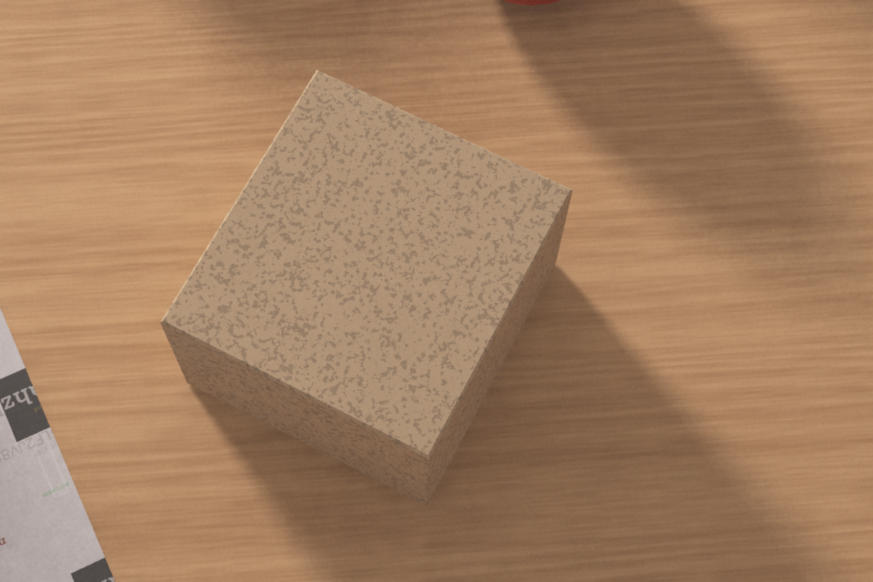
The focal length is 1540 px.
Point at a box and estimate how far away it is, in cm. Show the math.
Pixel: (368, 285)
Endpoints: (285, 433), (441, 129)
Size in pixels = √((441 - 285)² + (433 - 129)²) = 342 px
Physical size ≈ 12.3 cm
Depth = focal length × physical size / size in pixels = 1540 × 12.3 / 342 = 55.4 cm
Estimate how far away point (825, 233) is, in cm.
60.0
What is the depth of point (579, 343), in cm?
58.3
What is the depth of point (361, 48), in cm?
62.7
